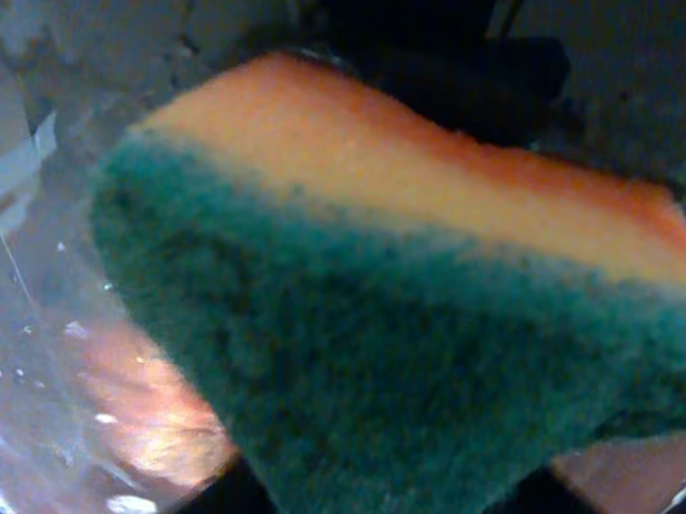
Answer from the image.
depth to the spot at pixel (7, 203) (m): 0.073
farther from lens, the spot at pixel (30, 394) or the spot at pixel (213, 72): spot at pixel (30, 394)
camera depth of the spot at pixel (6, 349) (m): 0.092
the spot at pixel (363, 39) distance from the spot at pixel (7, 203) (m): 0.058
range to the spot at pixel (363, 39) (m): 0.054
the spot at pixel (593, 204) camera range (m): 0.058
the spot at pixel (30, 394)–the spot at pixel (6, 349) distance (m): 0.014
